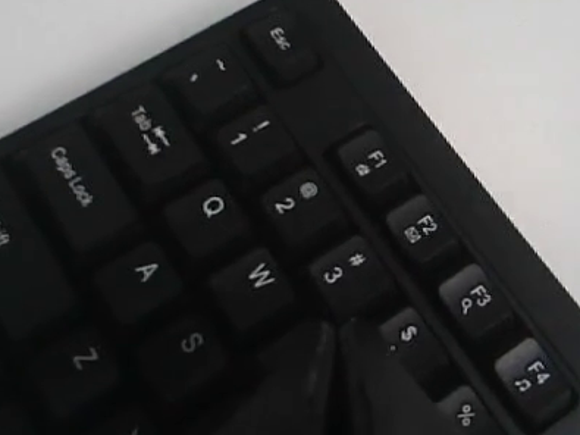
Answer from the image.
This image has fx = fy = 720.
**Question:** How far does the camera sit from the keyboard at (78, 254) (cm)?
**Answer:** 15.6 centimetres

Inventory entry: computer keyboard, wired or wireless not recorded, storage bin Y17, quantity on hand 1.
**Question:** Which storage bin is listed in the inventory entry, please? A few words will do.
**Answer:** Bin Y17

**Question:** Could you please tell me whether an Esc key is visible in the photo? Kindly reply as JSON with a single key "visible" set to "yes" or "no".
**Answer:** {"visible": "yes"}

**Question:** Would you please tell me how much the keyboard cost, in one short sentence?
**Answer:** I can't tell the keyboard's price from the photo.

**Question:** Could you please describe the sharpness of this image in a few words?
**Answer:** Somewhat soft and slightly blurry.

